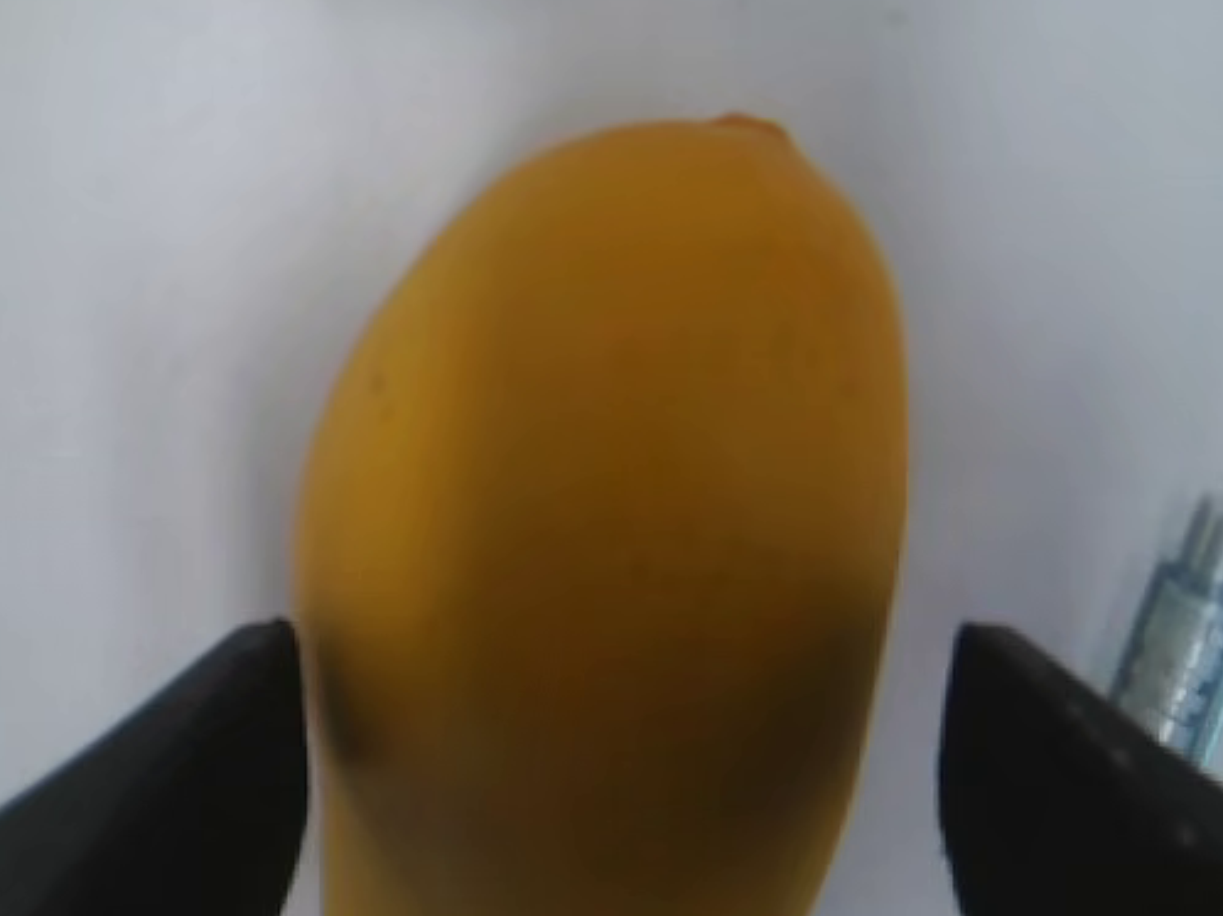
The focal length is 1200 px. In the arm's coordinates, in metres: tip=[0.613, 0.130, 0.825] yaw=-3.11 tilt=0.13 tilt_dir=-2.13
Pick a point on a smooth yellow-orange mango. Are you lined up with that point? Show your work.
Smooth yellow-orange mango: pixel (602, 507)
Going straight down, the gripper lands at: (622, 746)
Offset right in the picture ≈ -0.002 m
Offset up in the picture ≈ 0.028 m
Picture right, in the arm's axes = (cos(yaw), sin(yaw)) = (cos(-3.11), sin(-3.11)) = (-1.000, -0.032)
Picture up, in the arm's axes = (-sin(yaw), cos(yaw)) = (0.032, -1.000)
Move = offset right × picture right + offset up × picture up = -0.002 × (-1.000, -0.032) + 0.028 × (0.032, -1.000) = (0.003, -0.028) m
Target = tip + move = (0.613, 0.130) + (0.003, -0.028) = (0.616, 0.102) m
Length of the move = √(0.003² + (-0.028)²) = 0.028 m
Lined up (within 0.02 m)? 0.028 ≥ 0.02, so no
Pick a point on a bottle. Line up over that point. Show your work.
Bottle: pixel (1187, 659)
Going straight down, the gripper lands at: (622, 746)
Offset right in the picture ≈ 0.081 m
Offset up in the picture ≈ -0.013 m (measured parallel to the ground, though from here the point appears above the landing spot)
Picture right, in the arm's axes = (cos(yaw), sin(yaw)) = (cos(-3.11), sin(-3.11)) = (-1.000, -0.032)
Picture up, in the arm's axes = (-sin(yaw), cos(yaw)) = (0.032, -1.000)
Move = offset right × picture right + offset up × picture up = 0.081 × (-1.000, -0.032) + (-0.013) × (0.032, -1.000) = (-0.081, 0.010) m
Target = tip + move = (0.613, 0.130) + (-0.081, 0.010) = (0.532, 0.140) m
Length of the move = √((-0.081)² + 0.010²) = 0.082 m
Lined up before moving (within 0.02 m)? 0.082 ≥ 0.02, so no
